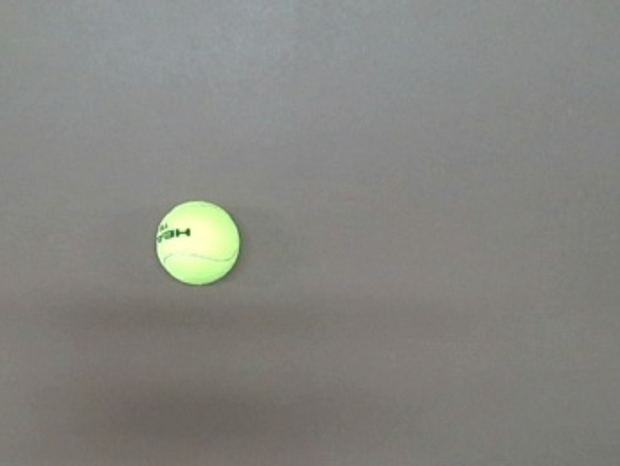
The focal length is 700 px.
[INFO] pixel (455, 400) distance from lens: 618 mm
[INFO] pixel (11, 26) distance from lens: 541 mm
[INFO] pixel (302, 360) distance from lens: 601 mm
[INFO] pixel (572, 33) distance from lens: 584 mm
